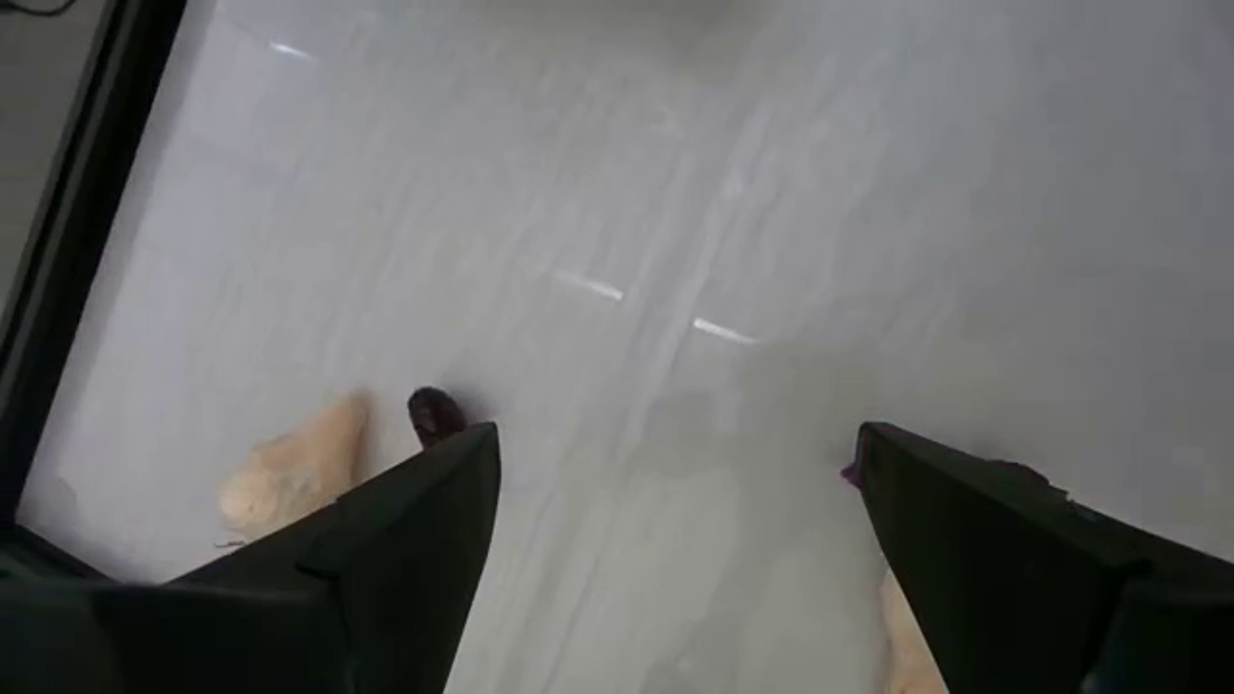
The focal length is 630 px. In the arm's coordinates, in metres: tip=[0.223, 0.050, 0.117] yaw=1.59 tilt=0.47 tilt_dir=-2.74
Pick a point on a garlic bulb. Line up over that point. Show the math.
Garlic bulb: pixel (292, 463)
Going straight down, the gripper lands at: (713, 434)
Gap right in the image ≈ -0.158 m
Gap up in the image ≈ -0.011 m
Image right, in the arm's axes = (cos(yaw), sin(yaw)) = (cos(1.59), sin(1.59)) = (-0.019, 1.000)
Image up, in the arm's axes = (-sin(yaw), cos(yaw)) = (-1.000, -0.019)
Move = gap right × image right + gap up × image up = -0.158 × (-0.019, 1.000) + (-0.011) × (-1.000, -0.019) = (0.014, -0.158) m
Target = tip + move = (0.223, 0.050) + (0.014, -0.158) = (0.237, -0.108) m
Length of the move = √(0.014² + (-0.158)²) = 0.159 m
Lined up before the move (within 0.02 m)? 0.159 ≥ 0.02, so no
